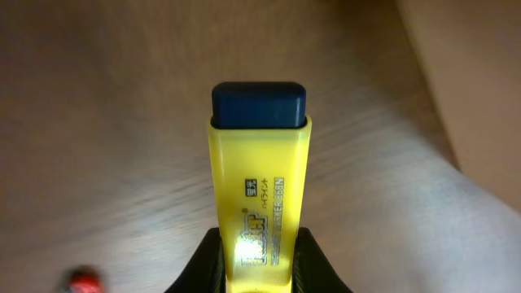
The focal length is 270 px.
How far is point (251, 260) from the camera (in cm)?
8.3
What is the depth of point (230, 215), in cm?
7.6
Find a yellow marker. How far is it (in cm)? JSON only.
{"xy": [257, 155], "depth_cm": 6.7}
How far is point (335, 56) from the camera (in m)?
0.152
